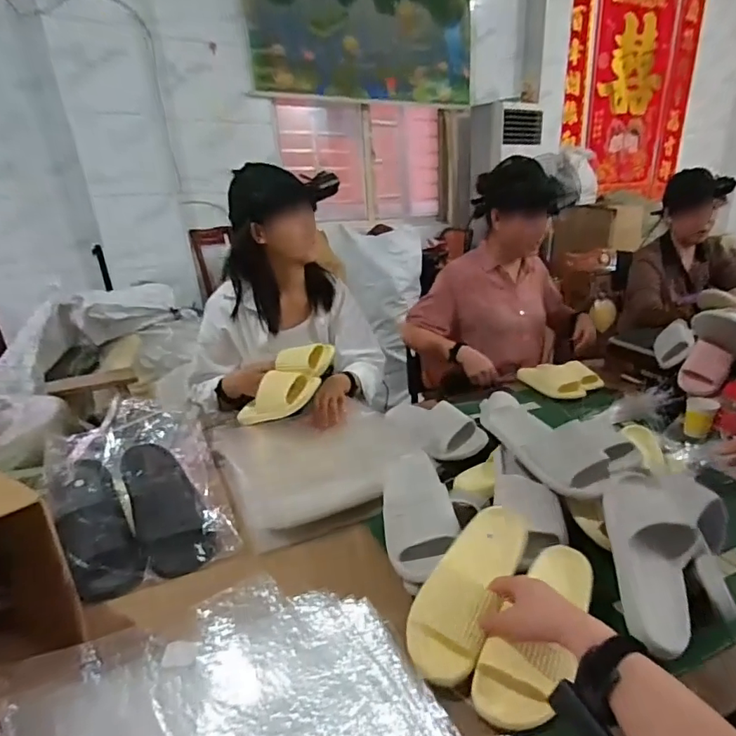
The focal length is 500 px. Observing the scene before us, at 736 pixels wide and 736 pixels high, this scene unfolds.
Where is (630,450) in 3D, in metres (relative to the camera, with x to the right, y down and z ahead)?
(0.481, 0.151, 0.859)

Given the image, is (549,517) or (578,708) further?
(549,517)

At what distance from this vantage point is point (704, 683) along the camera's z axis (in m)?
0.52

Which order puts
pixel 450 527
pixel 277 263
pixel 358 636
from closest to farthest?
pixel 358 636
pixel 450 527
pixel 277 263

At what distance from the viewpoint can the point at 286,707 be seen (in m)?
0.53

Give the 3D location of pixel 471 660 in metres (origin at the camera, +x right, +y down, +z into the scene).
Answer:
(0.121, 0.344, 0.542)

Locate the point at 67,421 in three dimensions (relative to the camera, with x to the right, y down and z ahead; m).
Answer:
(-0.706, 0.136, 1.280)

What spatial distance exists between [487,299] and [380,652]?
1287 millimetres

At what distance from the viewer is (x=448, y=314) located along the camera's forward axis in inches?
68.75

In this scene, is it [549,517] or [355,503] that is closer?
[549,517]

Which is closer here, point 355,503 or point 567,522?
point 567,522

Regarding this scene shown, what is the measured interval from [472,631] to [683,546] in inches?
13.29

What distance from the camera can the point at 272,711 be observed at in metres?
0.53

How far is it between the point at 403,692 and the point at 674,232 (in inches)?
86.72

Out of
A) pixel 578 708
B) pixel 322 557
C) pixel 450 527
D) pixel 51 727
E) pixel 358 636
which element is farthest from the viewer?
pixel 322 557

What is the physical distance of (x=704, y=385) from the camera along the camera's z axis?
1279 millimetres

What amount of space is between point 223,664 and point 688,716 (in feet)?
1.62

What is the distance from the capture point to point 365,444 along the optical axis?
3.930ft

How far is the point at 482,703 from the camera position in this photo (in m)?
0.51

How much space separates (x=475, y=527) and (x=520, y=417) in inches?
11.76

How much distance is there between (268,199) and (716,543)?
1.21 meters

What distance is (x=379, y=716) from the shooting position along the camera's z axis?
494mm

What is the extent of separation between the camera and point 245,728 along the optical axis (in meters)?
0.51
